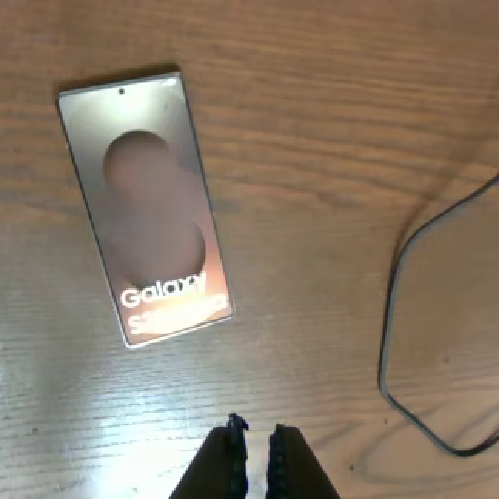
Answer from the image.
(1) what length is the phone at (x=127, y=123)
Solution: It's about 162 mm long.
(2) So how far away from us is the phone at (x=127, y=123) in this picture?
Solution: The depth is 298 mm.
(3) How wide should I open the fingers to get around the phone at (x=127, y=123)?
Solution: Around 75 mm across.
